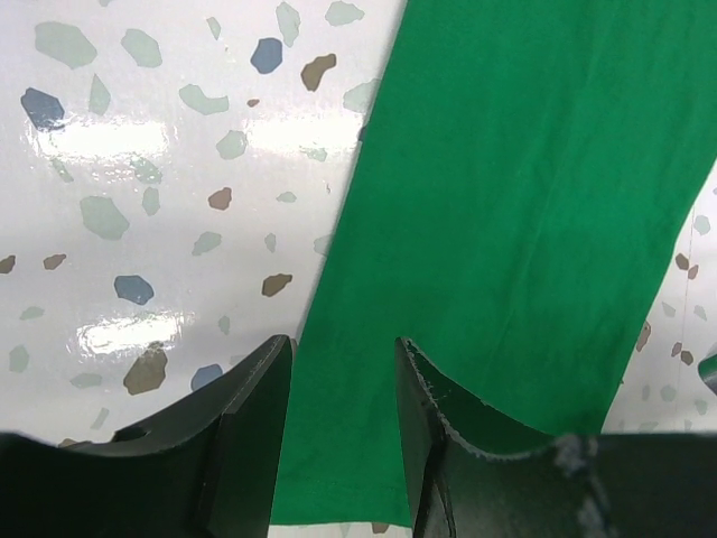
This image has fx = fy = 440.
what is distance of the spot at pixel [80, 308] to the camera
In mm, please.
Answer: Close to 179 millimeters.
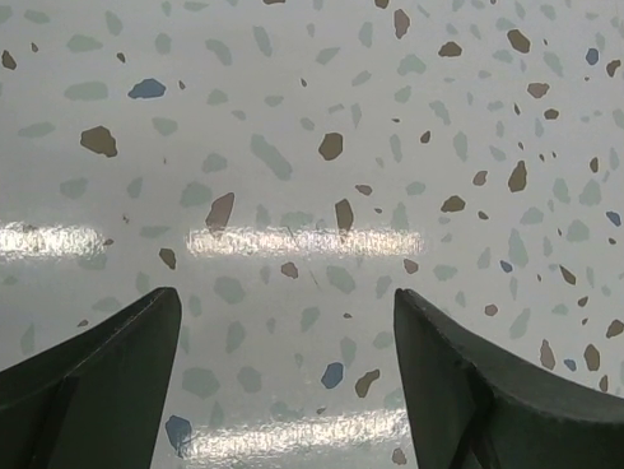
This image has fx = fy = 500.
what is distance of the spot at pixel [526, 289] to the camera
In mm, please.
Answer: Close to 339 millimeters.
